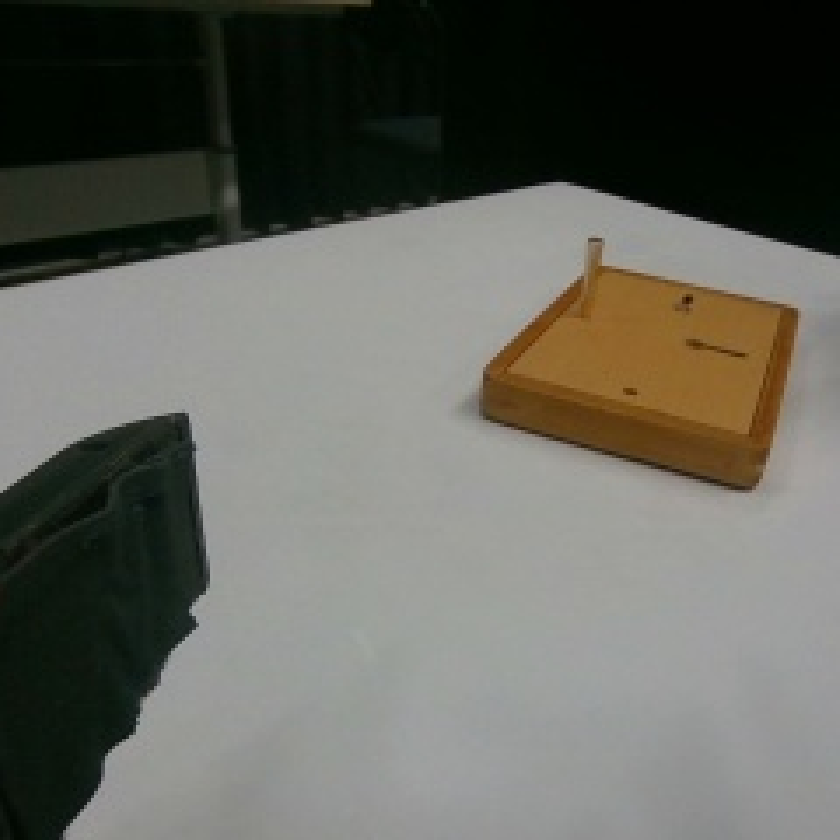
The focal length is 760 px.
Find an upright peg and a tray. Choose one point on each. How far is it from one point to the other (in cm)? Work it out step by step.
Upright peg: pixel (593, 274), depth: about 39.7 cm
Tray: pixel (649, 376), depth: about 33.2 cm
Offset across the image: about 5.9 cm
Depth offset = 39.7 - 33.2 = 6.5 cm
Distance = sqrt(offset across the image^2 + depth offset^2) = sqrt(5.9^2 + 6.5^2) = 8.8 cm
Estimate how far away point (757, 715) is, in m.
0.204
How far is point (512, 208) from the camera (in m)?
0.639
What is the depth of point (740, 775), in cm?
18.8
